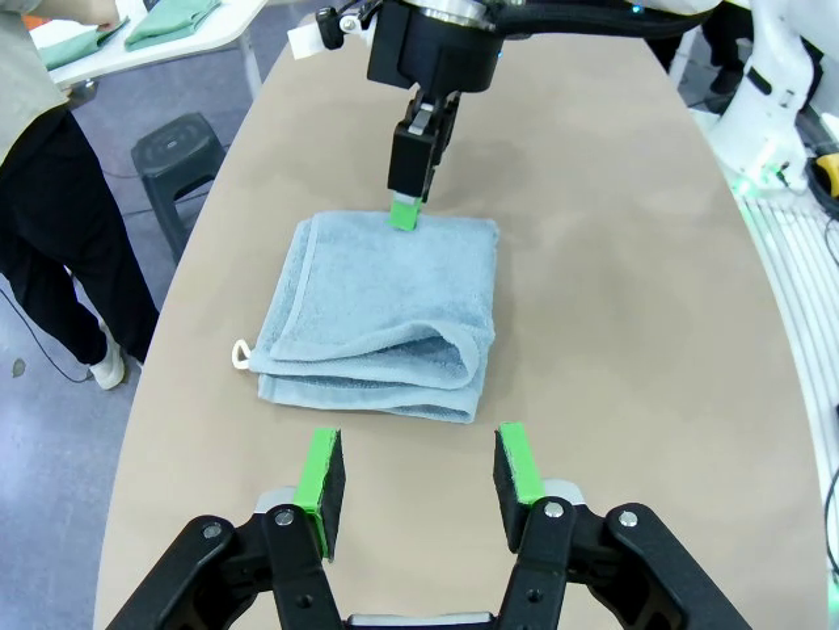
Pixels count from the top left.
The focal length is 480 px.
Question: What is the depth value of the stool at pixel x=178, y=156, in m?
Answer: Its depth is about 1.217 meters.

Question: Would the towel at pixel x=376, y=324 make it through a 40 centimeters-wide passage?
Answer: Yes

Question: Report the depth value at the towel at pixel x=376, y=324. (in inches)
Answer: 14.9 inches.

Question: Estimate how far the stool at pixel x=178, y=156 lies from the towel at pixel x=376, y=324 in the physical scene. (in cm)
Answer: 117.9 centimeters

